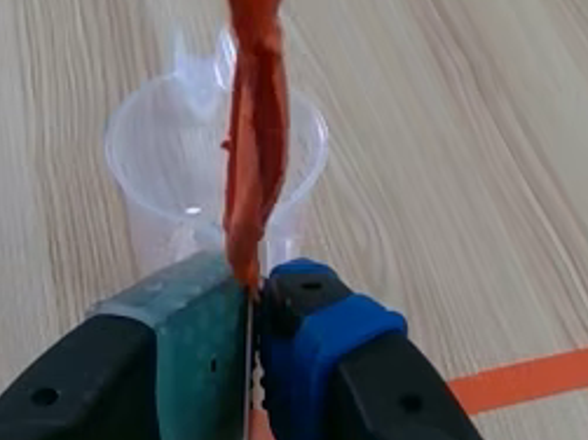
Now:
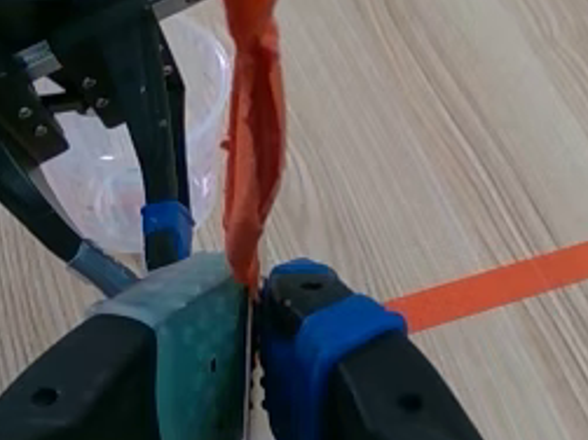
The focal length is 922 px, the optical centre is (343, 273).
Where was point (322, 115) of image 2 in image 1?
[405, 183]
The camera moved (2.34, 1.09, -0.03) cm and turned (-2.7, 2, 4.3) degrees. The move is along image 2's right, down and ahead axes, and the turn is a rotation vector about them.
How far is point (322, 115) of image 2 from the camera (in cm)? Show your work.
Match in image 1: (405, 183)
Lens distortion: small
Corrected for the turn = (405, 183) rotated by (2.7, -2, -4.3) degrees = (364, 136)
Parallax in x = 364 − 322 = 42 px
Pixels from centre = 364 − 343 = 21 px
Depth = (focal length × move right − pixels from centre × move ahead) ÷ parallax = (922 × 2.34 − 21 × (-0.03)) ÷ 42 = (2157.48 − (-0.63)) ÷ 42 = 2158.11 ÷ 42 = 51.4 cm
